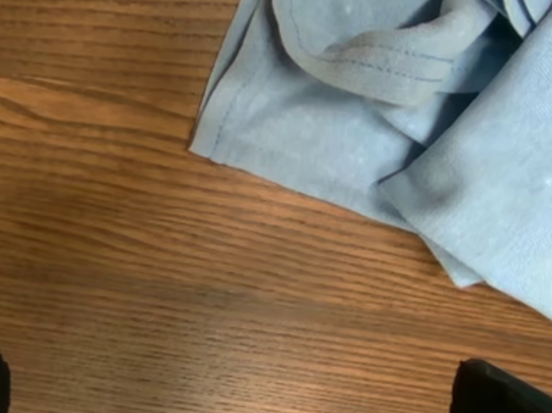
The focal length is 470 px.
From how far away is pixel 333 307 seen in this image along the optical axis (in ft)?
0.67

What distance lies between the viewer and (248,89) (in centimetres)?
18.2

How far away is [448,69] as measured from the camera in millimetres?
165

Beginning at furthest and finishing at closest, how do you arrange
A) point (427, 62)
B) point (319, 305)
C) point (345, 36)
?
point (319, 305)
point (345, 36)
point (427, 62)

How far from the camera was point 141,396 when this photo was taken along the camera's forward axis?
0.20m

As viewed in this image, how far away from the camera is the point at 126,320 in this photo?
7.61 inches

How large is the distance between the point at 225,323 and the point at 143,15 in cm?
12.8

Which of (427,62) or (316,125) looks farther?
(316,125)

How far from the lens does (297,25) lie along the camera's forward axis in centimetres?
17.7

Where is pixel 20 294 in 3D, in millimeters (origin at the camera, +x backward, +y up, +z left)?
(-185, -37, 106)

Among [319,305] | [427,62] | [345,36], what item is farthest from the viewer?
[319,305]

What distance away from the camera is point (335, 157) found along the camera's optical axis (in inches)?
7.54

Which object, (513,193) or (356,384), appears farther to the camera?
(356,384)

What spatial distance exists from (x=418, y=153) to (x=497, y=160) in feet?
0.11

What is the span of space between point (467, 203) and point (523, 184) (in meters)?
0.02

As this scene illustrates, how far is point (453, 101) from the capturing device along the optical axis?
0.596 ft

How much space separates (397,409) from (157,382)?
0.11 meters

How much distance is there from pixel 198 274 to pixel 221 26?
0.10m

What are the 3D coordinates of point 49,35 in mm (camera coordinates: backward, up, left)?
(-169, 65, 85)

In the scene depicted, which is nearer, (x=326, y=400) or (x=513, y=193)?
(x=513, y=193)

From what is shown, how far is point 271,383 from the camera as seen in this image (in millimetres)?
207

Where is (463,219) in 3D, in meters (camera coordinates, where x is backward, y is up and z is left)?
(-0.172, -0.005, -0.066)

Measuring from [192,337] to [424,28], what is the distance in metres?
0.15
